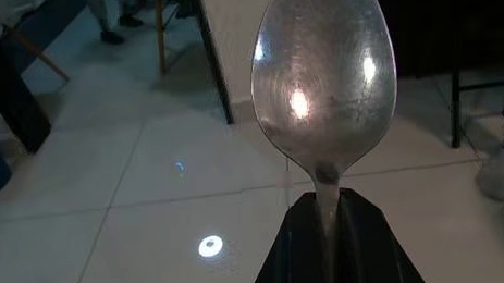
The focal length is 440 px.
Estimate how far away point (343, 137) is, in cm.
11.3
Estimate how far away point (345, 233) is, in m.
0.09
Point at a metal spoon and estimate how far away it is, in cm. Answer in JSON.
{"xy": [323, 72], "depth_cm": 11.2}
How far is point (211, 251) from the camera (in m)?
1.08
